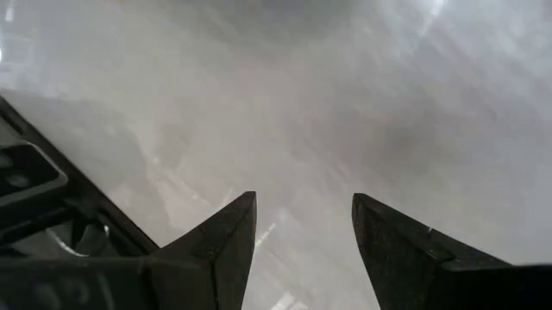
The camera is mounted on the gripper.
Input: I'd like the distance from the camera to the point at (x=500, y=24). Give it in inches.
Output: It's 3.9 inches away.
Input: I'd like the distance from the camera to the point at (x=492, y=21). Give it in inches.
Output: It's 3.9 inches away.
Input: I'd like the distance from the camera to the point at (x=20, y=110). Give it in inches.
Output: It's 7.9 inches away.
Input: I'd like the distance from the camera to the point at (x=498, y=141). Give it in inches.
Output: It's 4.2 inches away.
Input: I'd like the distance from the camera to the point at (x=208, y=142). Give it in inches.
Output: It's 6.1 inches away.
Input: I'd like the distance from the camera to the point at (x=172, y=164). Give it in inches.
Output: It's 6.6 inches away.
